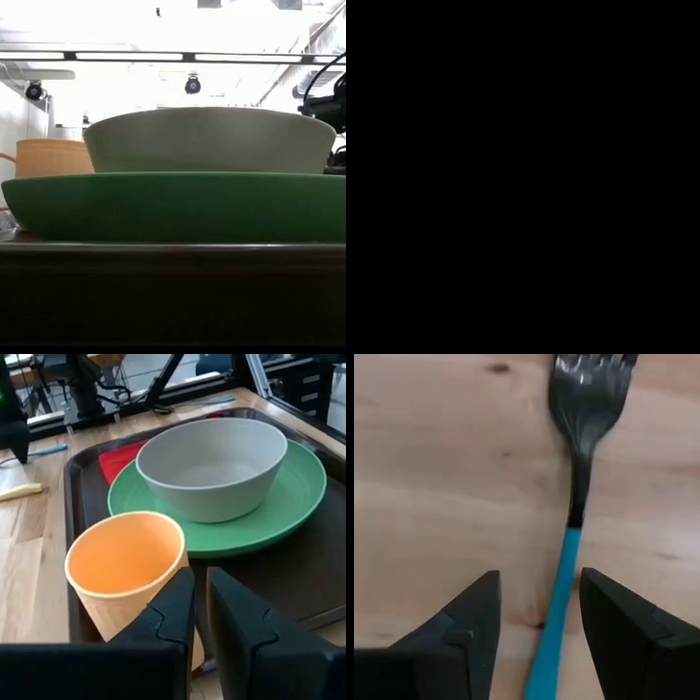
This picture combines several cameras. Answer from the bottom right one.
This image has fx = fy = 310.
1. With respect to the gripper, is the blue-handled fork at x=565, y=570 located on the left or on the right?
I'd say right.
